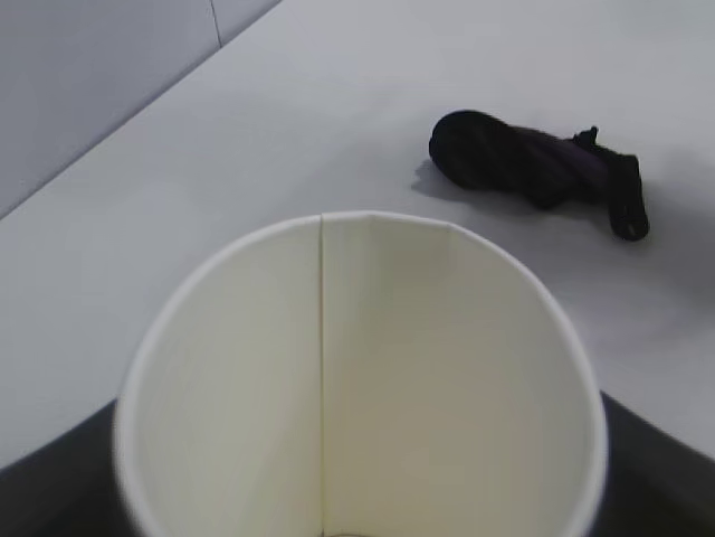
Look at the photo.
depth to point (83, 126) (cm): 38.3
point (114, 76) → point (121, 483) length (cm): 37.0
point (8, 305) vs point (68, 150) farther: point (68, 150)
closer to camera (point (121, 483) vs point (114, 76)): point (121, 483)
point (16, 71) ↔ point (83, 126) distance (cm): 6.1
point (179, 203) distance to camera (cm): 36.3
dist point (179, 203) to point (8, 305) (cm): 10.9
